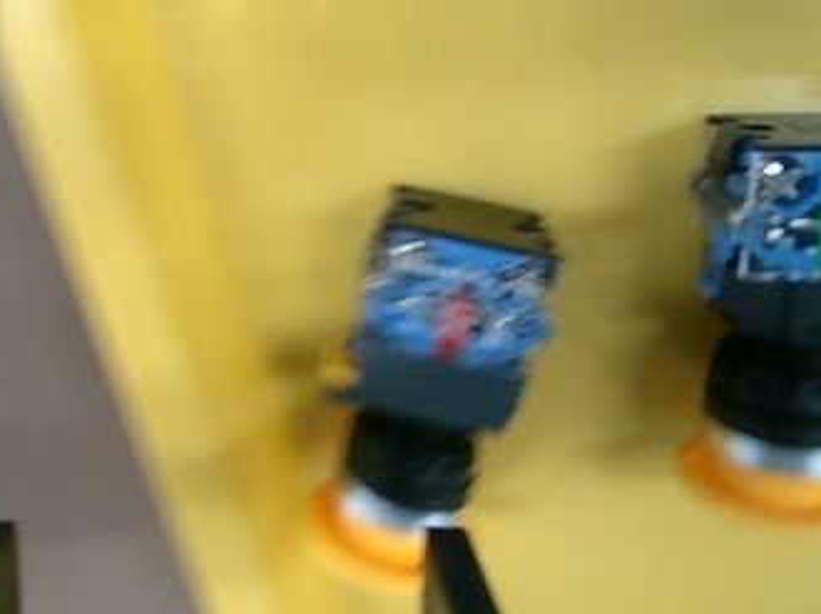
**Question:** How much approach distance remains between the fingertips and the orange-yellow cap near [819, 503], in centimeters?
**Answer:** ~2.3 centimeters.

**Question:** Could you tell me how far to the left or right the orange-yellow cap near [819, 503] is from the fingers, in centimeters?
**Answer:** 11.5 centimeters right.

